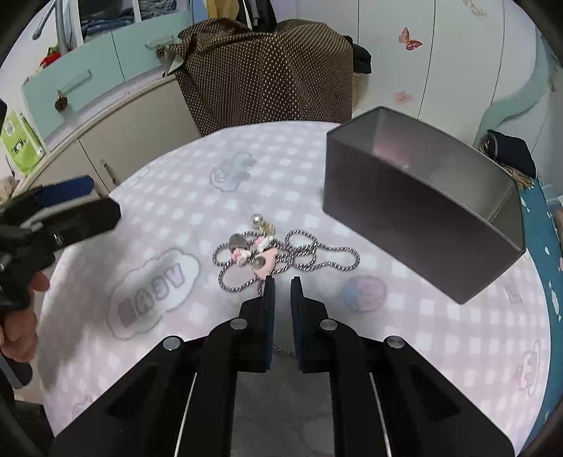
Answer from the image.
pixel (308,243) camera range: 0.157 m
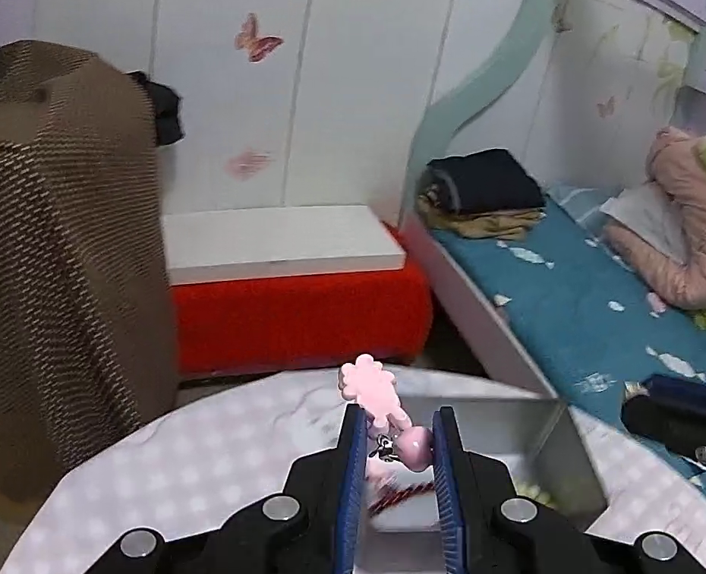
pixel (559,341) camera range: 0.915 m
